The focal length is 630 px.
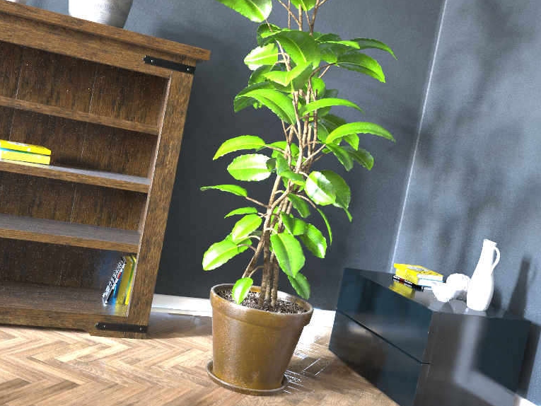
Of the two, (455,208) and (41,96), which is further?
(455,208)

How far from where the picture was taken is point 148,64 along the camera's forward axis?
236 cm

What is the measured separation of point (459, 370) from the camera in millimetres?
2302

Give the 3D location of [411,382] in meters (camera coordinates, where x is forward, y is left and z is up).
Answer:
(2.27, -0.51, -0.64)

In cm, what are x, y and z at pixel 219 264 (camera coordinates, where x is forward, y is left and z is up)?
(210, 17, -21)

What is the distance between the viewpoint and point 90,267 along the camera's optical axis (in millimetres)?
2768

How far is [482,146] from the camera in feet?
9.47

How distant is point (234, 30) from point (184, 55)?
60 centimetres

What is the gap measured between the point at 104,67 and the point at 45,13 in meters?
0.51

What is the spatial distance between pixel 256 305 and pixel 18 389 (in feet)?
2.67

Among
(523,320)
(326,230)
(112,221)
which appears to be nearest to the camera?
(523,320)

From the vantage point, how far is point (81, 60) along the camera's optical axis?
8.63 ft

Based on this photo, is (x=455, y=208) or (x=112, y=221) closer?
(x=112, y=221)

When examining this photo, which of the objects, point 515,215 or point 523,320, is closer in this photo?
point 523,320

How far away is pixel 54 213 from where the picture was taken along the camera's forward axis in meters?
2.68

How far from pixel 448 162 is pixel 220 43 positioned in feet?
4.08

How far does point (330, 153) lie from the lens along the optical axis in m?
3.17

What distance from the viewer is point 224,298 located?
2.27 m

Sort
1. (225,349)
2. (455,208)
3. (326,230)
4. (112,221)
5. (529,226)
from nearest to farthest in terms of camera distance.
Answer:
(225,349) < (529,226) < (112,221) < (455,208) < (326,230)

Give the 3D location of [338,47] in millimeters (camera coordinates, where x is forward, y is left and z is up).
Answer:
(2442, -265, 609)

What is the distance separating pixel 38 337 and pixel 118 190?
0.74m

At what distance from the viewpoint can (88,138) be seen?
106 inches

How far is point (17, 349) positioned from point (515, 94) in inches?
88.5
